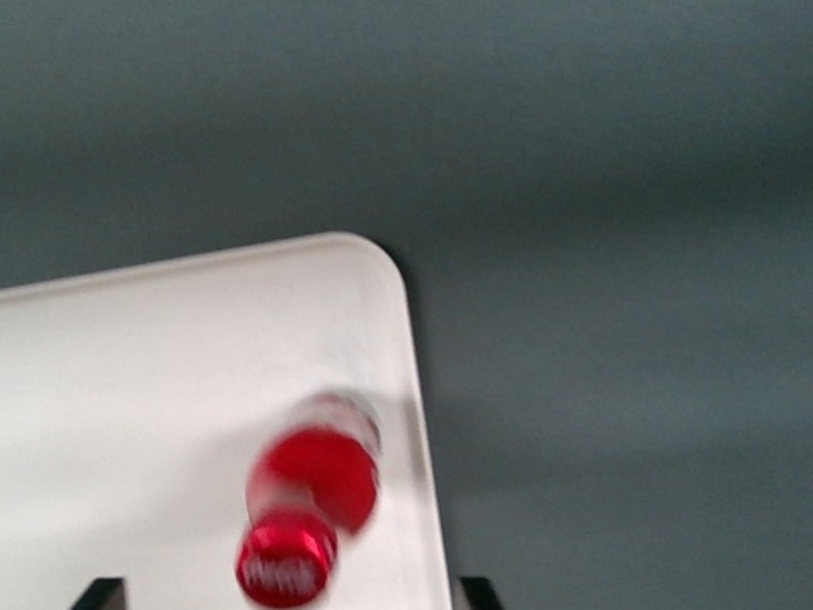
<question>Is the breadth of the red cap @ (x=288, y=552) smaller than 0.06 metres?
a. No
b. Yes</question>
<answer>b. Yes</answer>
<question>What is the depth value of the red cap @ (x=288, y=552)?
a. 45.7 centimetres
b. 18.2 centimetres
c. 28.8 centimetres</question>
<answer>b. 18.2 centimetres</answer>
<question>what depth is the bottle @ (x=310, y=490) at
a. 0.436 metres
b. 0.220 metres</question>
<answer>b. 0.220 metres</answer>
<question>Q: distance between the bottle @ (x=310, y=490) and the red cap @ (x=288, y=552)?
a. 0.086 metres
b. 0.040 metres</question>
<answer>b. 0.040 metres</answer>
